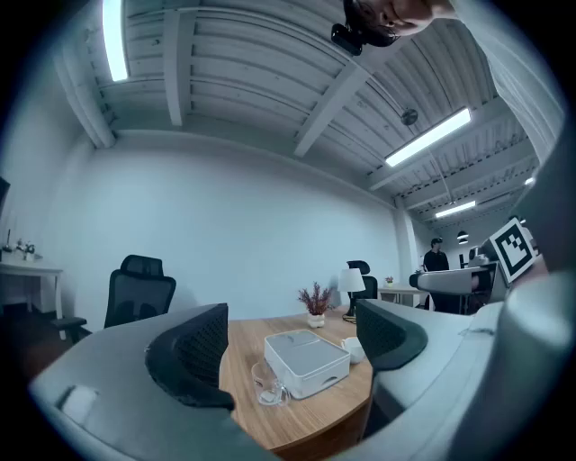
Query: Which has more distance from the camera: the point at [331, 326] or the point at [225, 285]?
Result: Of the point at [225, 285] and the point at [331, 326], the more remote from the camera is the point at [225, 285].
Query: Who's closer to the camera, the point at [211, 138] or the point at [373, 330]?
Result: In the comparison between the point at [211, 138] and the point at [373, 330], the closer to the camera is the point at [373, 330].
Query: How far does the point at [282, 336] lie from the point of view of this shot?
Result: The photo places the point at [282, 336] at a depth of 0.452 m.
